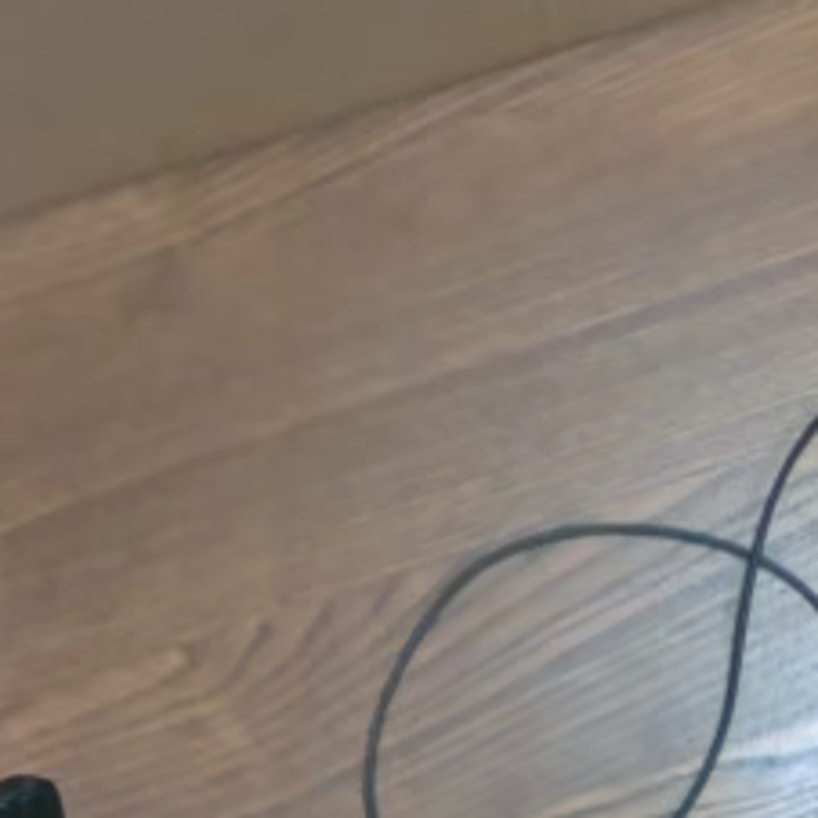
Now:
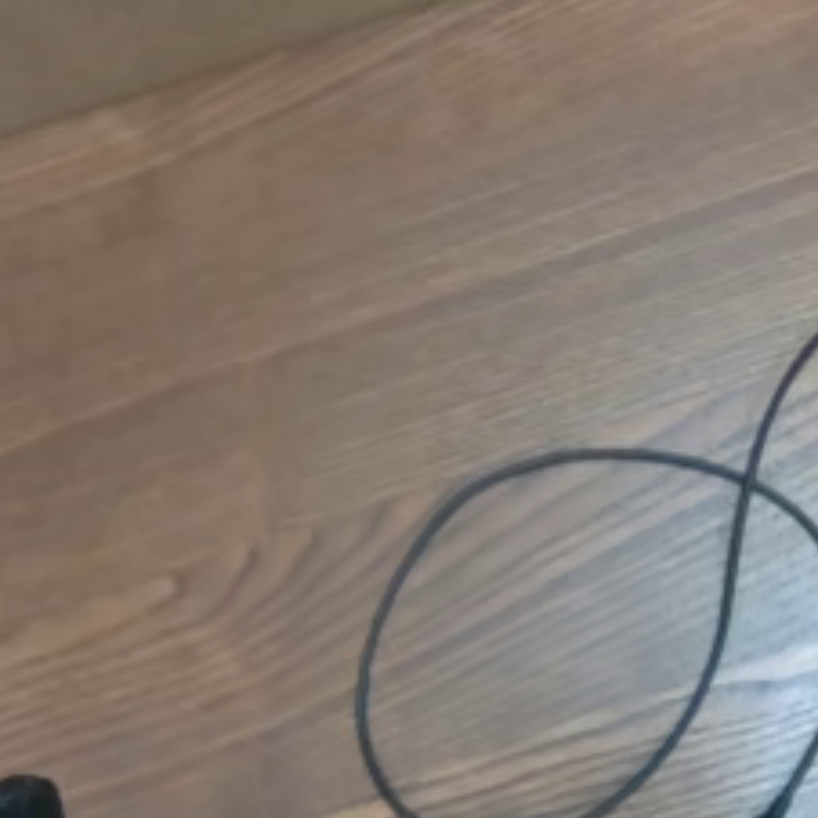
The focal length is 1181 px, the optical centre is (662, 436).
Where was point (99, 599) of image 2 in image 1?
[110, 671]
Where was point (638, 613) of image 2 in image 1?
[645, 688]
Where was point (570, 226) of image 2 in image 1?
[579, 303]
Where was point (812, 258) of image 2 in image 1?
[817, 336]
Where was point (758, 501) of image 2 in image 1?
[764, 576]
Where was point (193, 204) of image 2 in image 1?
[211, 280]
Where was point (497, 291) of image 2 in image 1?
[508, 367]
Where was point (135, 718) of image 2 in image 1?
[143, 791]
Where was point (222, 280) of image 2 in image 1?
[238, 355]
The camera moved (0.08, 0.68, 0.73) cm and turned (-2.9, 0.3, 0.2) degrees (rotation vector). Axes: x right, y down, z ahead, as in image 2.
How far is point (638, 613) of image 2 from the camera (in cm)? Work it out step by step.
In image 1: (645, 688)
Lens distortion: small
Corrected for the turn = (645, 688) rotated by (2.9, -0.3, -0.2) degrees = (640, 626)
Parallax in y = 626 - 613 = 13 px
Pixels from centre = 626 - 436 = 190 px
Depth = (focal length * move down - pixels from centre * move ahead) / parallax = (1181 * 0.68 - 190 * 0.73) / 13 = (803.08 - 138.7) / 13 = 664.38 / 13 = 51.1 cm
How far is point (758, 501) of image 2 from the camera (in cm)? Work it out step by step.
In image 1: (764, 576)
Lens distortion: small
Corrected for the turn = (764, 576) rotated by (2.9, -0.3, -0.2) degrees = (758, 515)
Parallax in y = 515 - 501 = 14 px
Pixels from centre = 515 - 436 = 79 px
Depth = (focal length * move down - pixels from centre * move ahead) / parallax = (1181 * 0.68 - 79 * 0.73) / 14 = (803.08 - 57.67) / 14 = 745.41 / 14 = 53.2 cm
